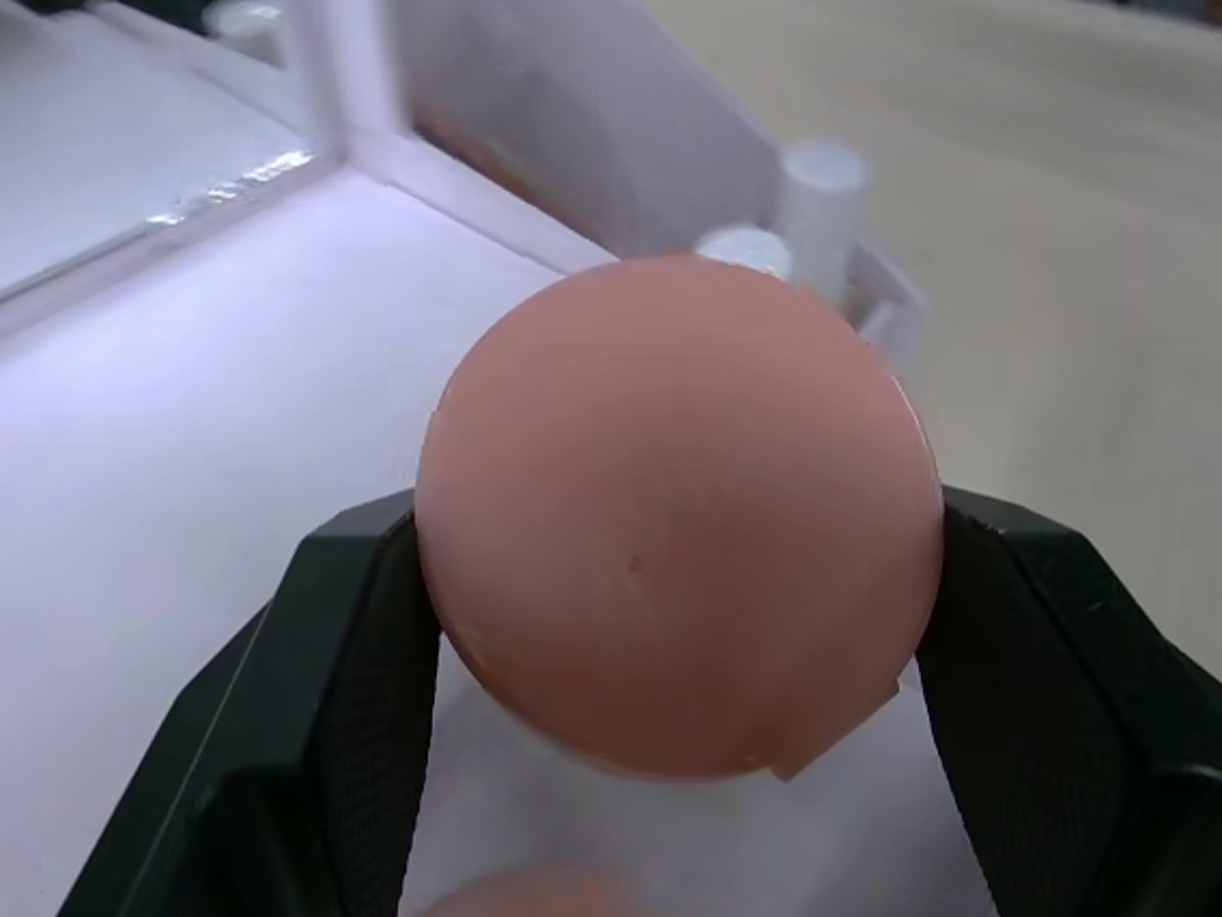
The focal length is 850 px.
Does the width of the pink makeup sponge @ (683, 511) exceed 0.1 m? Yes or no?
No
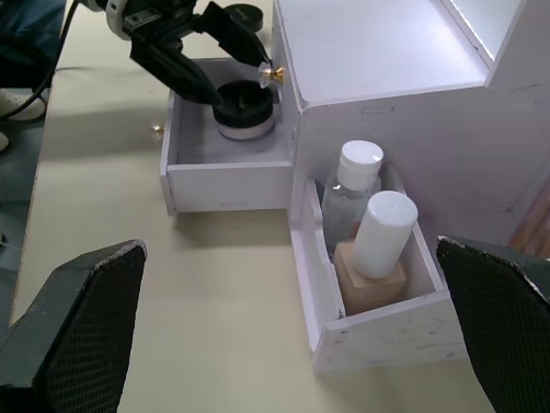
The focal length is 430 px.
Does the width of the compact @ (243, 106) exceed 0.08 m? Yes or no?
No
